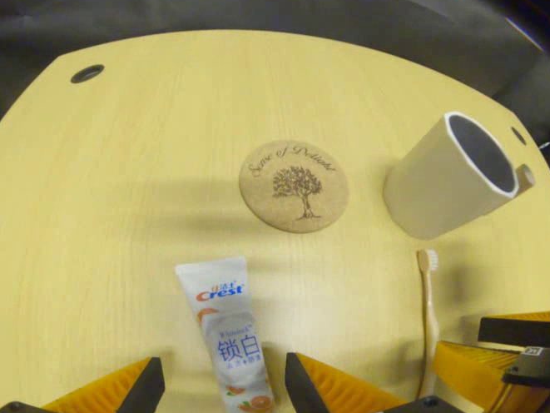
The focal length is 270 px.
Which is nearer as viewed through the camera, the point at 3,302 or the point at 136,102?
the point at 3,302

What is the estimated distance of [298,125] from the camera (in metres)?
0.245

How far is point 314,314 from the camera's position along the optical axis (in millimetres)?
176

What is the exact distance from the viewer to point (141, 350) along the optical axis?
0.142 meters

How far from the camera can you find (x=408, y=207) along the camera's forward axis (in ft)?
0.672

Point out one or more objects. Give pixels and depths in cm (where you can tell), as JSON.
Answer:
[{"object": "cup", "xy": [445, 176]}, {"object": "wooden desktop", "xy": [92, 210], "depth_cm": 17.8}, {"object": "white toothpaste tube", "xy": [232, 355]}]

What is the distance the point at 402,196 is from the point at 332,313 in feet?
0.397

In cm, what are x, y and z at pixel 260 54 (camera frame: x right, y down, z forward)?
(-0.8, -22.4, 29.2)

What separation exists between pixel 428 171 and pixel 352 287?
11.6 cm

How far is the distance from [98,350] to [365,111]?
0.362m

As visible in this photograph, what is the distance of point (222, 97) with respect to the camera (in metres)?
0.247

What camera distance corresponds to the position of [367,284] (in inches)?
7.61

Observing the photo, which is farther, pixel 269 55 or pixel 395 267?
pixel 269 55

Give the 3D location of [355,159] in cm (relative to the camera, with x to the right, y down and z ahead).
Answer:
(7.7, -5.1, 24.0)

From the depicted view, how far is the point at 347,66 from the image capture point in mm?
313

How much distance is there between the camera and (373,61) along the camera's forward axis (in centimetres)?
33.7

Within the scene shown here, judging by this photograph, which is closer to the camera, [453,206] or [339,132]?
[453,206]

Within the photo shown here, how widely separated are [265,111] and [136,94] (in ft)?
0.455
